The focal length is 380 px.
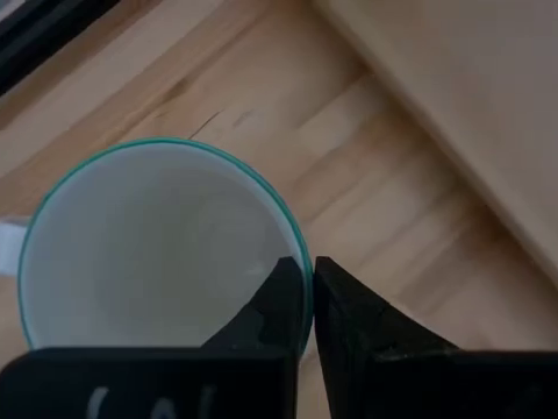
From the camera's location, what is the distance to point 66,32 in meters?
0.225

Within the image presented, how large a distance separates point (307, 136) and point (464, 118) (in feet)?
0.284

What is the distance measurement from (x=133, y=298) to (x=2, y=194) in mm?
157

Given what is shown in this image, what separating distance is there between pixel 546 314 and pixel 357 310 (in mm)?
227

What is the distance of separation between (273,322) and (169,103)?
19.4cm

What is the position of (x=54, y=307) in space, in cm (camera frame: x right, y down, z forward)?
(-6.8, 3.0, 11.2)

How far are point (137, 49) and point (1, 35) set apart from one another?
0.073 metres

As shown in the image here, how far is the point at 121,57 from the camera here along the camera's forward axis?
229mm

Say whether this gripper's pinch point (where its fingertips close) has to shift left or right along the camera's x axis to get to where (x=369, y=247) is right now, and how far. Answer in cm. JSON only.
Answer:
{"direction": "right", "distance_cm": 4.6}

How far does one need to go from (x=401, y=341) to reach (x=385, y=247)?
0.175m

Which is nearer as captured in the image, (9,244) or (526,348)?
(9,244)

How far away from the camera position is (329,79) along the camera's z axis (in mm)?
234

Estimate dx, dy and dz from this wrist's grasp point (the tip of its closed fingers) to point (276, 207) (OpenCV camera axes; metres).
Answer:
(-0.010, -0.021, -0.009)

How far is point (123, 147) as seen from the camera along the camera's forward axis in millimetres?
103

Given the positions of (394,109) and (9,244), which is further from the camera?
(394,109)

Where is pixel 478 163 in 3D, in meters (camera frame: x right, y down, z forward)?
(0.101, -0.023, 0.191)

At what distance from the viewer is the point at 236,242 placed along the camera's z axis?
121 millimetres

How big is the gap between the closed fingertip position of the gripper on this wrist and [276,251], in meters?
0.013

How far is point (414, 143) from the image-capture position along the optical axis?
234 millimetres

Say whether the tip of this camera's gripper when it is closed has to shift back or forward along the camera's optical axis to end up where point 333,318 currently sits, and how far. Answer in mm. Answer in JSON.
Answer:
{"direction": "back", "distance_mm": 31}

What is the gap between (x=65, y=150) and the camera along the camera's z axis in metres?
0.225

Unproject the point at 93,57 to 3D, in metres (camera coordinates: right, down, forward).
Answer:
(-0.113, -0.093, 0.229)

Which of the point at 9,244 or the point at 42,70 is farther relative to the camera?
the point at 42,70

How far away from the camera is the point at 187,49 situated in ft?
0.758

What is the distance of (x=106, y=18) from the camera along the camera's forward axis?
230 millimetres
